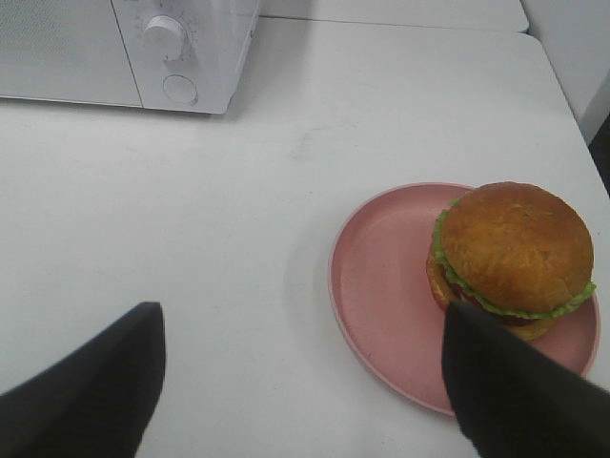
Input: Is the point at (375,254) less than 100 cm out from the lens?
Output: Yep
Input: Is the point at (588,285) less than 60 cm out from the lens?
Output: Yep
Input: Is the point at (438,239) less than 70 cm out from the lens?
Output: Yep
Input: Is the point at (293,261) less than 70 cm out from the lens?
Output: Yep
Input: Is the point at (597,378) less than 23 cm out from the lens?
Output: Nope
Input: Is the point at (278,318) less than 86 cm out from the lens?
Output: Yep
